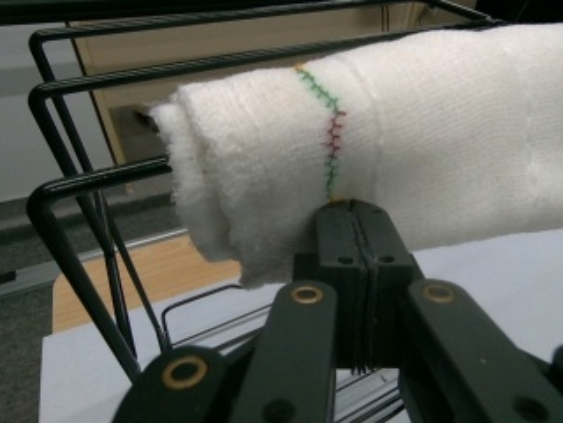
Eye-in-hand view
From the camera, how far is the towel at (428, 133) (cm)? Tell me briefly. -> Around 10.9 cm.
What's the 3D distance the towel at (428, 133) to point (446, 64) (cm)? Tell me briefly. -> Around 1.9 cm.
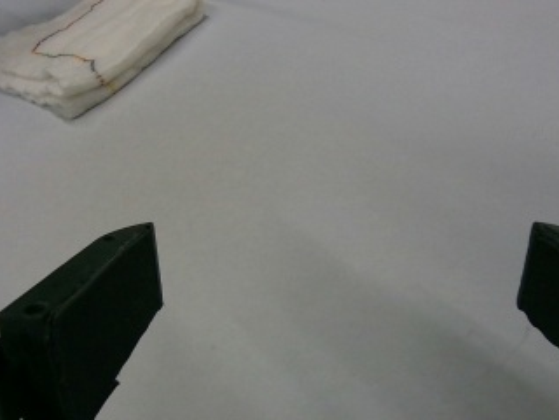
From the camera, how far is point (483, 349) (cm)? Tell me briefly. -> Around 11.6 cm.
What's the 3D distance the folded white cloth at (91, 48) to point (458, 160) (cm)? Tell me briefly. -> Around 26.0 cm.
